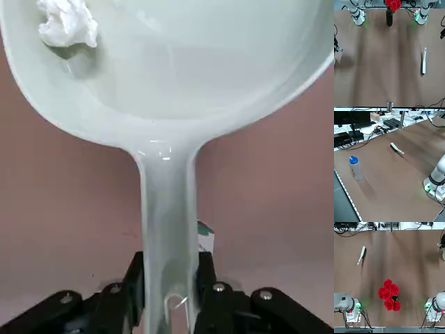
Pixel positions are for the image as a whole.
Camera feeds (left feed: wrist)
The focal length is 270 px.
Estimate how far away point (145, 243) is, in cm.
13.6
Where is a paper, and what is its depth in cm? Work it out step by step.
Location: (67, 21)
Edge pixels: (41, 23), (96, 23)
Apparent size = 96 - 41 = 55 px
Physical size ≈ 3.8 cm
Depth = focal length * physical size / apparent size = 270 * 3.8 / 55 = 18.7 cm
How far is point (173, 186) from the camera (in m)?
0.140
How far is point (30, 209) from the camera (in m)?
0.422
